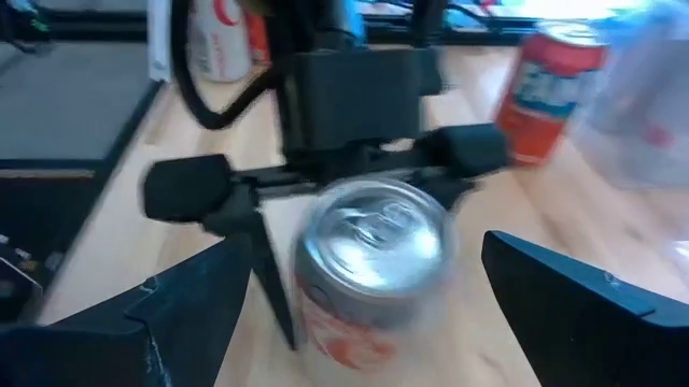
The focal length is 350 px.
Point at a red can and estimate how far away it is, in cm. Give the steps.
Location: (561, 60)
Edges: (512, 74), (575, 105)
Span in the image = √((575 − 512)² + (105 − 74)²) = 70 px
Physical span ≈ 5.6 cm
Distance = focal length × physical span / span in the image = 350 × 5.6 / 70 = 28.0 cm
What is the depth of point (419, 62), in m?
0.13
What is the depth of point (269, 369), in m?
0.20
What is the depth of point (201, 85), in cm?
42.9
